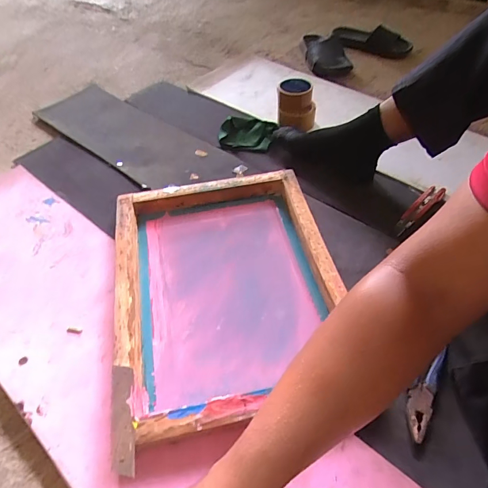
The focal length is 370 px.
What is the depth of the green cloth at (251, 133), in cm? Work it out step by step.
Opposite edges: (218, 131), (272, 136)
Physical size ≈ 13.2 cm
Apparent size = √((272 - 218)² + (136 - 131)²) = 54 px
Distance from the camera = focal length × physical size / apparent size = 370 × 13.2 / 54 = 90.4 cm
